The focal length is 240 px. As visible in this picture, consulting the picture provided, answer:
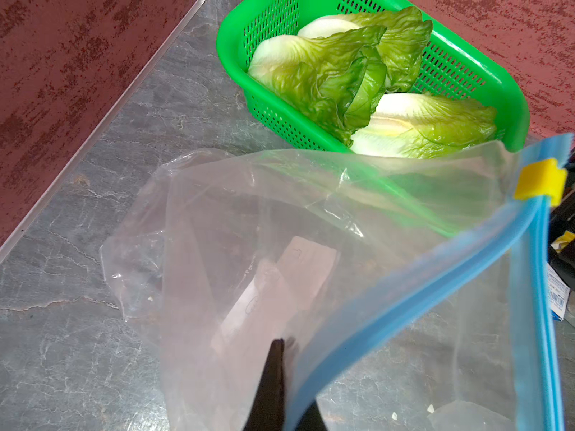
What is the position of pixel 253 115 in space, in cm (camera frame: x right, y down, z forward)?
(-4.9, -13.6, 35.1)

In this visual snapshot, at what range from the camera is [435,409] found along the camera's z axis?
29.4cm

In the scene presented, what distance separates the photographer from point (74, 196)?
0.940ft

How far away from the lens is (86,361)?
246 mm

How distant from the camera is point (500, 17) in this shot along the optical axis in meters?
0.365

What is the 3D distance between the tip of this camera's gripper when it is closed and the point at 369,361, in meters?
0.252

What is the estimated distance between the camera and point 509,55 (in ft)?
1.308

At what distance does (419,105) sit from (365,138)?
7.5 cm

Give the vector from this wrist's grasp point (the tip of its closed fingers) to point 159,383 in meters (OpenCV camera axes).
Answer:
(-0.133, 0.115, 0.157)

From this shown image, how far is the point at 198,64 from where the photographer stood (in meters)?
0.370

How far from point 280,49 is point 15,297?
1.260 feet

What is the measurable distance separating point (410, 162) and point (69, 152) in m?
0.468

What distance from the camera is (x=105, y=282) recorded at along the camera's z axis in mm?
268

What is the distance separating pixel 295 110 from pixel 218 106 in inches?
6.08

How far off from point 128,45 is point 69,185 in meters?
0.220

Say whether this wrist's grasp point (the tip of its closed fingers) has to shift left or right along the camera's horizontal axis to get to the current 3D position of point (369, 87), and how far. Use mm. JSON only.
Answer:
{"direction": "right", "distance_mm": 101}

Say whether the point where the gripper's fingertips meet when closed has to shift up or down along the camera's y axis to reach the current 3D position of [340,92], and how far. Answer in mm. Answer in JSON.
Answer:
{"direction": "up", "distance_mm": 165}

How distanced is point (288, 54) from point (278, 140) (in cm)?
10.7

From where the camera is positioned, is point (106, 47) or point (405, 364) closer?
point (405, 364)

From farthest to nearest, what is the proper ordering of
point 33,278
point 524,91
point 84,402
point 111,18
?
point 524,91 > point 111,18 > point 33,278 > point 84,402

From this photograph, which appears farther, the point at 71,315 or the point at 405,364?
the point at 405,364

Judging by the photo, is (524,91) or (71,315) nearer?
(71,315)

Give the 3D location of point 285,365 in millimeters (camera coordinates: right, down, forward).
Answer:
(-1, 45, 79)

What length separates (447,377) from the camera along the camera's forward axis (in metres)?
0.308

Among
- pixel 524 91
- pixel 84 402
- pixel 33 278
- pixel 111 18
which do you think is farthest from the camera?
pixel 524 91

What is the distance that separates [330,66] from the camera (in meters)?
0.242

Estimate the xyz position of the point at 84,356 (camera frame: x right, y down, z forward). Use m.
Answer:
(-0.209, 0.136, 0.248)
